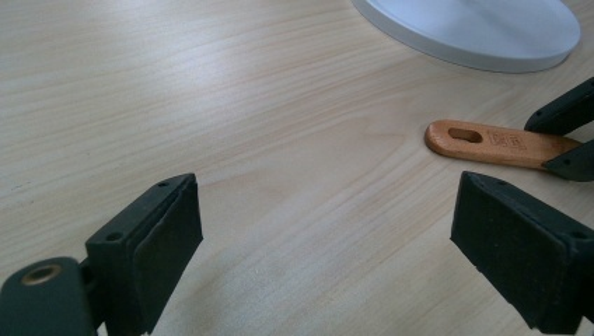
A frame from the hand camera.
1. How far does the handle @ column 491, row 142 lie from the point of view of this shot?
16.9 centimetres or so.
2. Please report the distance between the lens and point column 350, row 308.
Its depth is about 11.7 centimetres.
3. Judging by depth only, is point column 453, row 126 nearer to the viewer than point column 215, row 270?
No
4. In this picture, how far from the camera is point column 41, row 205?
12.7 centimetres from the camera.
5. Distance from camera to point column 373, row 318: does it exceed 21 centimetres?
No
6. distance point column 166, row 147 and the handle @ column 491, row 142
~17.5 centimetres
